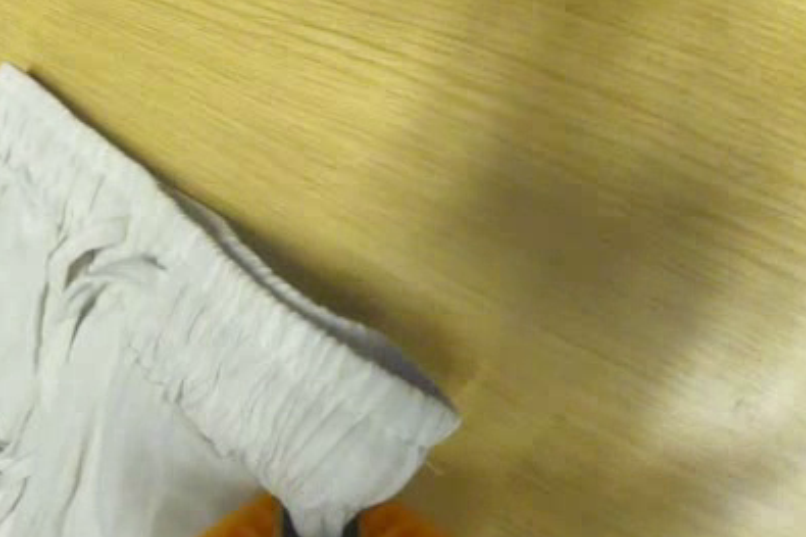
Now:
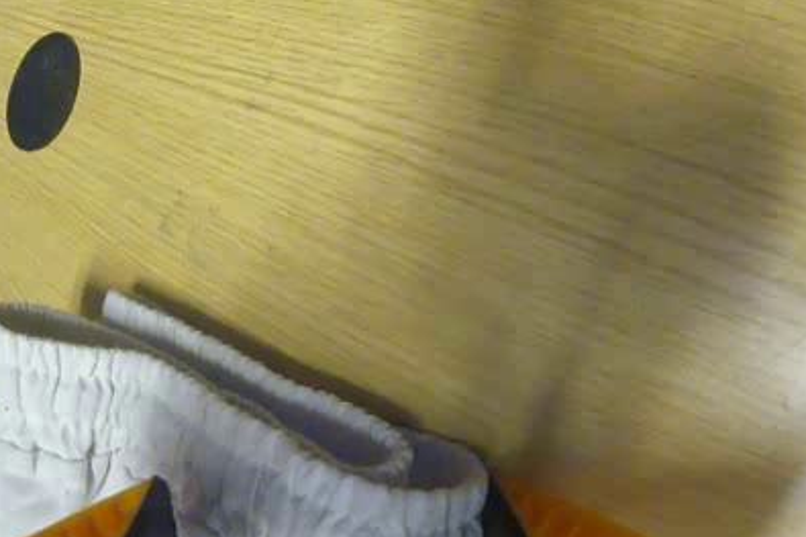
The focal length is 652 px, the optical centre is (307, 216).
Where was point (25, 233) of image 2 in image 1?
out of view
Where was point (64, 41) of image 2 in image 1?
out of view
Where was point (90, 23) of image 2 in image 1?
out of view
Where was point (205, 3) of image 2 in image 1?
out of view
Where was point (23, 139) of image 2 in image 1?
out of view
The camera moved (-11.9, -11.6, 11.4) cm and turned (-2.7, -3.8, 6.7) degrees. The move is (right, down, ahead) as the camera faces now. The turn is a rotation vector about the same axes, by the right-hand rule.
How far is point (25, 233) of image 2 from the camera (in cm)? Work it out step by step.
In image 1: out of view, so can't triangulate
Depth by eye ≈ 25.8 cm
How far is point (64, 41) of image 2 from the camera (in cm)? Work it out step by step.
In image 1: out of view, so can't triangulate
Depth by eye ≈ 25.9 cm
